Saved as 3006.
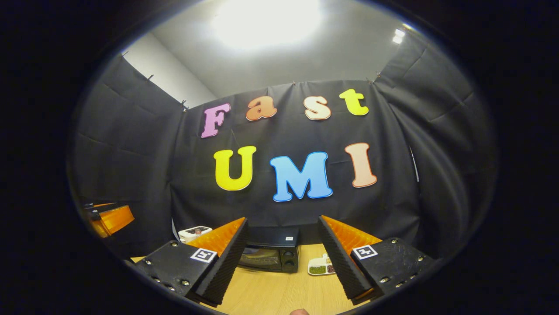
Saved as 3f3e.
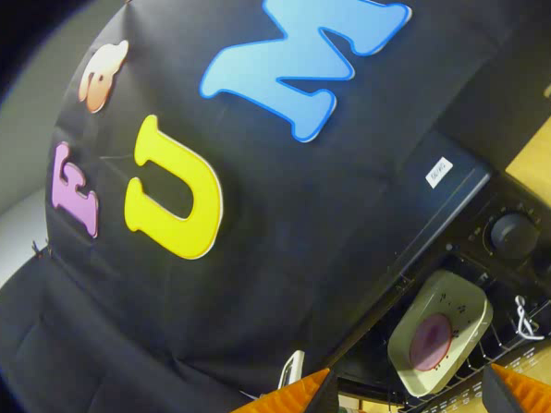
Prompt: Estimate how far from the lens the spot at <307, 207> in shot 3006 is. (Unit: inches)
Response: 30.4 inches

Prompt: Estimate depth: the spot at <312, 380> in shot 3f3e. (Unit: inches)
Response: 4.6 inches

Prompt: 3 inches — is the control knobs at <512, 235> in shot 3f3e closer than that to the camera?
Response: no

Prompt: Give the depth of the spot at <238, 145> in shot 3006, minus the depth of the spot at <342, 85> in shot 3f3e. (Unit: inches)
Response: 18.1 inches

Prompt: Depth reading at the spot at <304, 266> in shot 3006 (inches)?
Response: 17.7 inches

